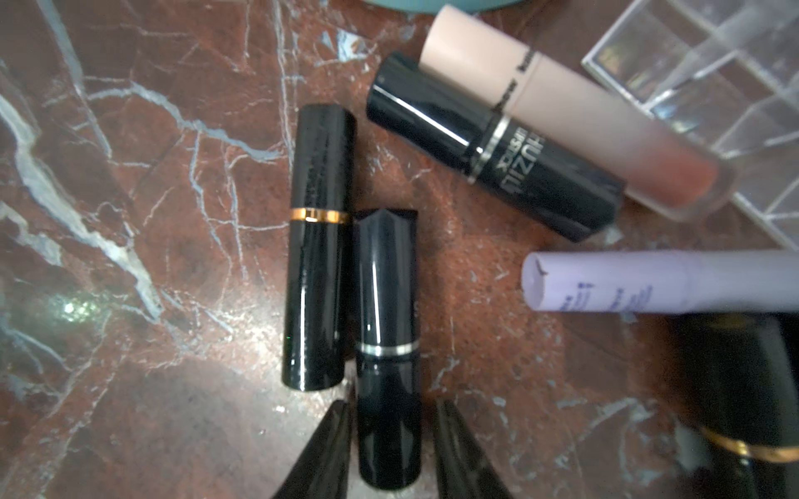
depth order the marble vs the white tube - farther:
the marble
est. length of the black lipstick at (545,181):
75 millimeters
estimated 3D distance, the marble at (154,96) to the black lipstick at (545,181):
139 millimeters
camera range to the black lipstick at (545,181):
76 millimeters
